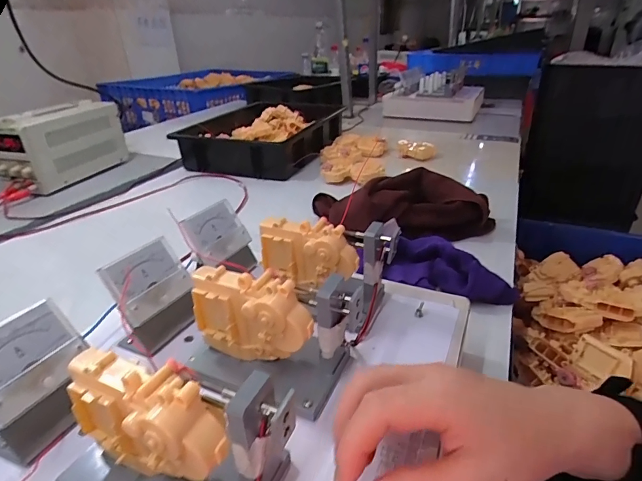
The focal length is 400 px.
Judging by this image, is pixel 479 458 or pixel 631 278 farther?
pixel 631 278

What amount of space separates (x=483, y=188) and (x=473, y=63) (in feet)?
3.970

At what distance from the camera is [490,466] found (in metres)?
0.206

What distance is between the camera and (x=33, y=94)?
0.981 metres

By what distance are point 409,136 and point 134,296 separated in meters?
1.178

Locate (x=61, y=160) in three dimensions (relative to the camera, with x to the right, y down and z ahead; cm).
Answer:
(-57.0, -17.7, 90.6)

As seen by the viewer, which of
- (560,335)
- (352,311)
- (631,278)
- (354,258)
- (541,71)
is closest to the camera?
(352,311)

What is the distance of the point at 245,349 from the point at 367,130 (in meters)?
1.200

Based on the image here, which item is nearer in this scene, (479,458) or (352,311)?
(479,458)

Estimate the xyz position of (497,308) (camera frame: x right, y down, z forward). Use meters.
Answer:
(0.222, 0.085, 0.494)

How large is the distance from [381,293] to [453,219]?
11.19 inches

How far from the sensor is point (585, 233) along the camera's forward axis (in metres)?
0.818

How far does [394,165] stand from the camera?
1.057 m

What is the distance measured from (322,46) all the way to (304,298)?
2.118m

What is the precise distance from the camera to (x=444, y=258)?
1.699ft

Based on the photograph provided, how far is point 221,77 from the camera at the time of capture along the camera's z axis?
244.9 centimetres

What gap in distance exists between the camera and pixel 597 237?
810mm

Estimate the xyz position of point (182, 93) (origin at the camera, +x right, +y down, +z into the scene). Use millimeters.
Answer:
(-607, -649, 1773)

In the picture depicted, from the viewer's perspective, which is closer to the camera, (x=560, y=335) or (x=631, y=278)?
(x=560, y=335)

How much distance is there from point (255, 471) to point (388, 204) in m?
0.480

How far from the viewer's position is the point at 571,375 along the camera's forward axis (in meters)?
0.501

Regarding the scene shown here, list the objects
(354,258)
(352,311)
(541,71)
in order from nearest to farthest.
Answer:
(352,311), (354,258), (541,71)

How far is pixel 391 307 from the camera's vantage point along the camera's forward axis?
1.282ft
